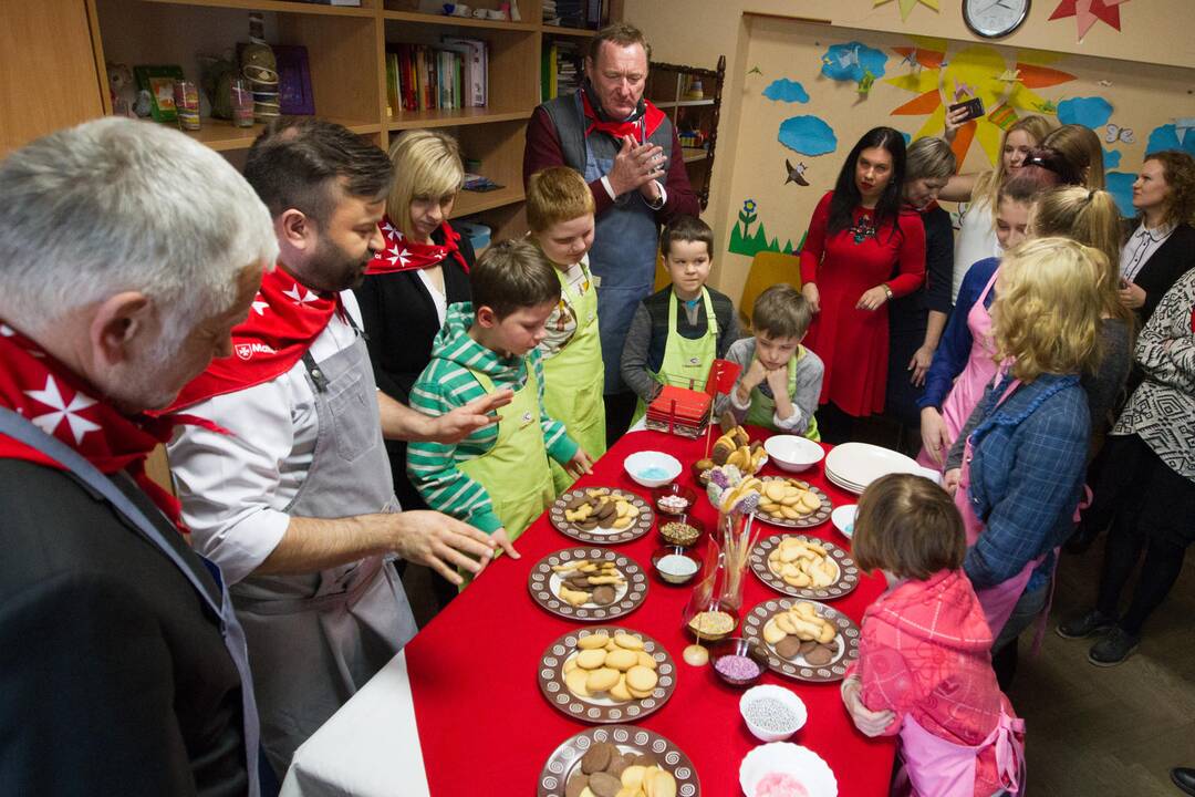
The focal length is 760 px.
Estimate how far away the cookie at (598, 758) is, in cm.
121.7
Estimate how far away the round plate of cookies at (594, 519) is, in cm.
187.6
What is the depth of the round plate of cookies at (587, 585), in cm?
163.9
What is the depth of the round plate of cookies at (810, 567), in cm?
174.0
